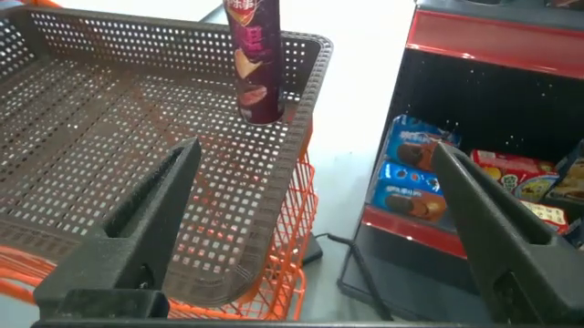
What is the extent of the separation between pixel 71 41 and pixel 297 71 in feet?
1.271

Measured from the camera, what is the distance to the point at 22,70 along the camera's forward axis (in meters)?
0.491

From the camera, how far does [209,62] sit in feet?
1.476

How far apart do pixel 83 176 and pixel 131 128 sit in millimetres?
87

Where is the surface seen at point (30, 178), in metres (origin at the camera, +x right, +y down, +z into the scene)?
(-0.312, 0.012, 0.353)

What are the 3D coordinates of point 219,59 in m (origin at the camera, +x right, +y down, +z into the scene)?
(-0.107, -0.161, 0.443)

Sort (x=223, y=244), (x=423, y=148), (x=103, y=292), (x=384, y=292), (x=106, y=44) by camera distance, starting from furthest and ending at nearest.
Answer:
(x=384, y=292) > (x=423, y=148) > (x=106, y=44) > (x=223, y=244) > (x=103, y=292)

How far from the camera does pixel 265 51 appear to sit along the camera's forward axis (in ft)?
1.037

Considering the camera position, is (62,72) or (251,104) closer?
(251,104)

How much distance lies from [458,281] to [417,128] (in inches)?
23.09

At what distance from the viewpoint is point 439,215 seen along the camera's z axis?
57.6 centimetres

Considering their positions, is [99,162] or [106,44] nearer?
[99,162]

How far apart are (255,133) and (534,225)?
0.330m

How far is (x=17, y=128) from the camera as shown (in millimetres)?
404

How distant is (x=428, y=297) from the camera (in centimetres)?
91.5

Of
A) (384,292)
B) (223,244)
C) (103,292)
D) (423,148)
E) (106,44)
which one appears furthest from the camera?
(384,292)

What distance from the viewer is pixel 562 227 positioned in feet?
1.649

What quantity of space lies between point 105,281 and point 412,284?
1031 mm

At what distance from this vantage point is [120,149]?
0.378 metres

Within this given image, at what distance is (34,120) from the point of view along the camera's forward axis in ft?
1.358

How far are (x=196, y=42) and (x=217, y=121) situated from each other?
0.133 metres

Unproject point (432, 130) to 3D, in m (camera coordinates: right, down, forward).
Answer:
(0.306, -0.081, 0.644)

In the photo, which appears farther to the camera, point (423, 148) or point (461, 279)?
point (461, 279)
